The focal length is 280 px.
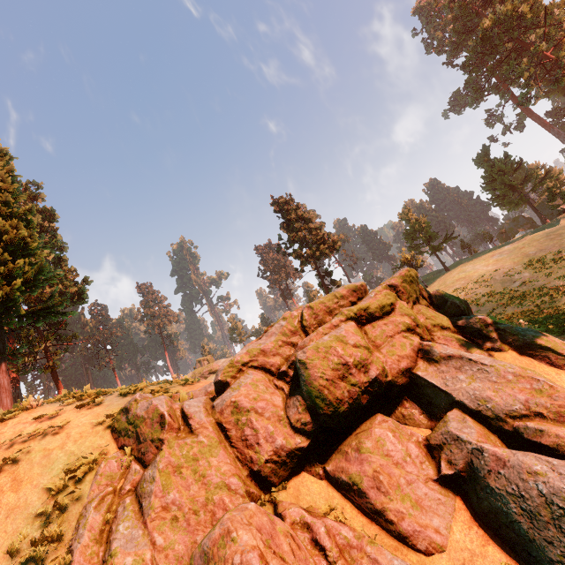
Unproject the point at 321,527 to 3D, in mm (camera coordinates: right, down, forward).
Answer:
(634, 3953, 4559)

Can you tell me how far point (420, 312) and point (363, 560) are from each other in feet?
20.7

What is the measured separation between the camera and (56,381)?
31.6 metres

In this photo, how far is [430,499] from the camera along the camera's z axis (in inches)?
196

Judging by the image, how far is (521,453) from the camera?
4.46 metres

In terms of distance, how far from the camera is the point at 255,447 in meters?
5.82

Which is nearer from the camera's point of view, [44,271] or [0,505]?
[0,505]

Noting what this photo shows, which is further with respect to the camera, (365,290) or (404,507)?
(365,290)

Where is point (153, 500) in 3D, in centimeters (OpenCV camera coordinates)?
(-234, 396, 512)

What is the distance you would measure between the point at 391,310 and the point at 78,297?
42.8 m

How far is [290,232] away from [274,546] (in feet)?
120

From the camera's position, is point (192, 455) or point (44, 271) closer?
point (192, 455)

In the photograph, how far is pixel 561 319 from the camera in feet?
53.2

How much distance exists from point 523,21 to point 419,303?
62.1 m

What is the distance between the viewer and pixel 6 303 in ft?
38.8

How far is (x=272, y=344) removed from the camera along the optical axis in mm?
7664

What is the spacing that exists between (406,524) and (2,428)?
994cm

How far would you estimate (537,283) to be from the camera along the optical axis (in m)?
25.5

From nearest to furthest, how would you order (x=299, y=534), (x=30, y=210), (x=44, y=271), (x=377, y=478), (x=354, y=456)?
1. (x=299, y=534)
2. (x=377, y=478)
3. (x=354, y=456)
4. (x=44, y=271)
5. (x=30, y=210)

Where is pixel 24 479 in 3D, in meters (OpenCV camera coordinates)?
(-5.35, 4.08, 5.85)

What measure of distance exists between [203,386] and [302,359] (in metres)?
4.84

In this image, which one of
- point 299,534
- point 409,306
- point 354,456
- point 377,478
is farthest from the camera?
point 409,306

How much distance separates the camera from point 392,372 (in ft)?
22.0
